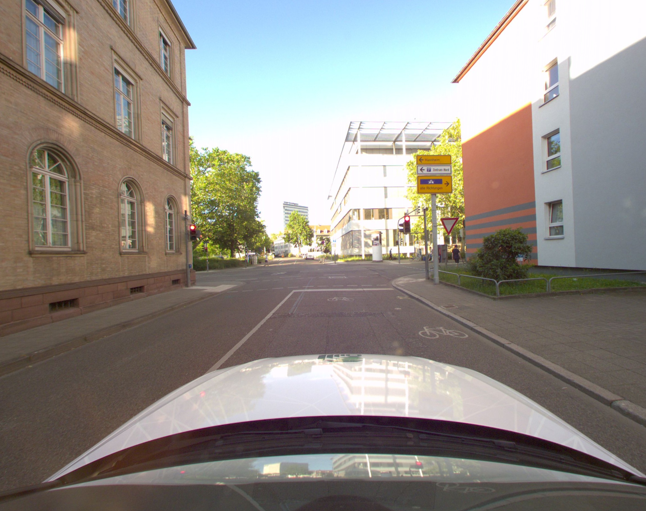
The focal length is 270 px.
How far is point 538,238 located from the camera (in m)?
11.3

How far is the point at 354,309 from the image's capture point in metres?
7.38

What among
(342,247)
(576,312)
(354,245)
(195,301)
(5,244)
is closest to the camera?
(576,312)

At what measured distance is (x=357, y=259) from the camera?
40468mm

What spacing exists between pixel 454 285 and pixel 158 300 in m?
11.0

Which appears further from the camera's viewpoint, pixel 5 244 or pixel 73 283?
pixel 73 283

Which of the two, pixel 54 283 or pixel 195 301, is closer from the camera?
pixel 54 283

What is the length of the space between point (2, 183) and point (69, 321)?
11.1ft

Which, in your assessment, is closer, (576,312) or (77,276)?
(576,312)

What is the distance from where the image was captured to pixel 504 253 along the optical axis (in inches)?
340

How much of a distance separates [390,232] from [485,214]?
107 ft

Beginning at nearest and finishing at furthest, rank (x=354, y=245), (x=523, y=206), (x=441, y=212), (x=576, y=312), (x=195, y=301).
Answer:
(x=576, y=312), (x=195, y=301), (x=523, y=206), (x=441, y=212), (x=354, y=245)

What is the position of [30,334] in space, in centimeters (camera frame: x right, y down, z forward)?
(-632, 169, 622)

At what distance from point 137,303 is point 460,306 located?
413 inches

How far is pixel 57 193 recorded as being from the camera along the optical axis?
7730 mm

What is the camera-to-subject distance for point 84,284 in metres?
8.20

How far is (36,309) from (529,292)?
41.7 ft

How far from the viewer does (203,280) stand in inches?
781

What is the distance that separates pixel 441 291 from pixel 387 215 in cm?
3958

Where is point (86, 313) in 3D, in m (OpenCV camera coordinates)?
(-6.74, 1.62, 8.10)

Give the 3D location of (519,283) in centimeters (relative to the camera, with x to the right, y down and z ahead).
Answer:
(597, 83, 781)

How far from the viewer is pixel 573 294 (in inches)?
278

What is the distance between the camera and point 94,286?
334 inches
